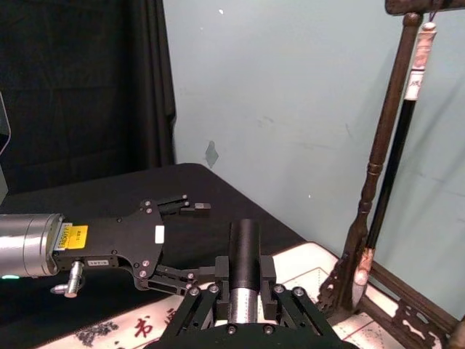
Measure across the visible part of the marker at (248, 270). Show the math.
Physical span ≈ 1.7 cm
Edges: (229, 270), (260, 271)
Span in pixels = √((260 − 229)² + (271 − 270)²) = 31 px
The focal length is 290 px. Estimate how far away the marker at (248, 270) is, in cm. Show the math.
Depth = focal length × physical span / span in pixels = 290 × 1.7 / 31 = 15.9 cm
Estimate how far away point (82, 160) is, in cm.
81.7
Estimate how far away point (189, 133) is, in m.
0.826
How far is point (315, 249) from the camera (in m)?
0.460
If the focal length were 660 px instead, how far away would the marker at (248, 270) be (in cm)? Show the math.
Depth = focal length × physical span / span in pixels = 660 × 1.7 / 31 = 36.2 cm
